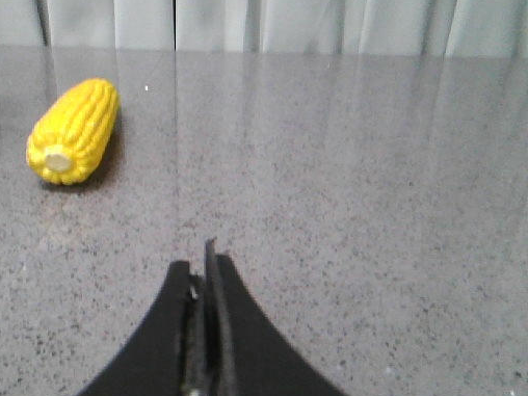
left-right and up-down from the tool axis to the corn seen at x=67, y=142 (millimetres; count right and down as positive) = -87, 39
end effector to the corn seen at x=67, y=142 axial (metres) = 0.222
